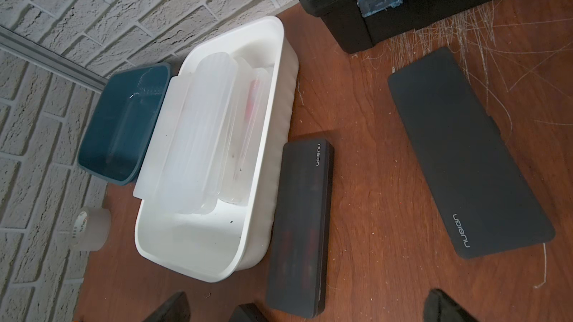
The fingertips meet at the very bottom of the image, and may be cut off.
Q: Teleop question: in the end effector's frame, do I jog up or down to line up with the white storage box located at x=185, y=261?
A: down
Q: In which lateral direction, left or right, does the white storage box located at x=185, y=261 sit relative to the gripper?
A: left
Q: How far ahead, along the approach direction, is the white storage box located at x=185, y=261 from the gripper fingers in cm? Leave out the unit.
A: 17.8
